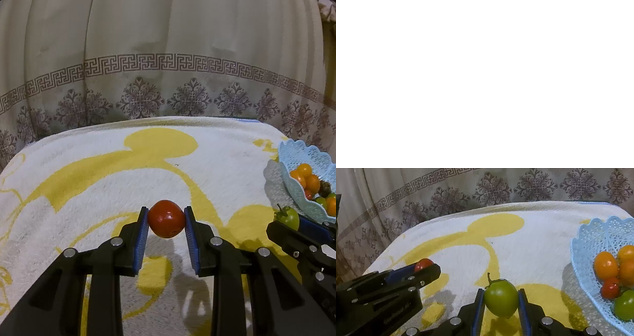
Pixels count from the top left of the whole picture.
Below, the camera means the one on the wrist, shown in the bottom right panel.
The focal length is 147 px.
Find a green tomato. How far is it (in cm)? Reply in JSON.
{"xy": [501, 300], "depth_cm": 10.5}
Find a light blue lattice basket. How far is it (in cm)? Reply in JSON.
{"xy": [608, 233], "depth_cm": 19.2}
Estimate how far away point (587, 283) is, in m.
0.142
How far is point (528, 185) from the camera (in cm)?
43.5
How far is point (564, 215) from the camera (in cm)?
31.4
